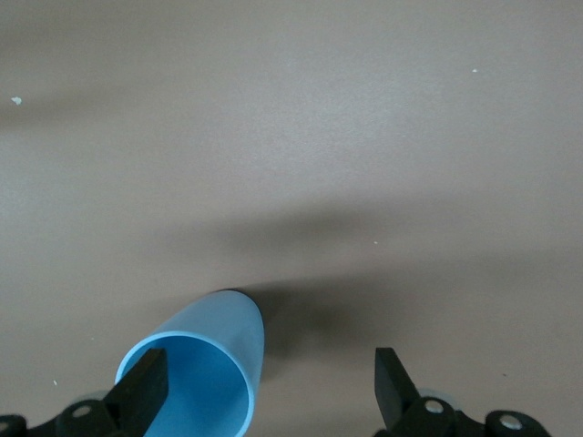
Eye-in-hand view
Query: What's the z-distance of the blue cup at (219,342) from the camera? Give it in cm. Reply in plain English.
Result: Its depth is about 19 centimetres.
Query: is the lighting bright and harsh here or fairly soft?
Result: It's fairly soft and a bit dim, with blurry shadows on the surface.
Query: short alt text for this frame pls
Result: Cup between open gripper fingers
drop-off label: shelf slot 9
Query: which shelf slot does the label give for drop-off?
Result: slot 9
Query: Does the end effector need a leftward or rightward shift to align with the blue cup at (219,342)? Reply in plain English.
Result: For the blue cup at (219,342), it's left.
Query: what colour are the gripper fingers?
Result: The gripper fingers are black.
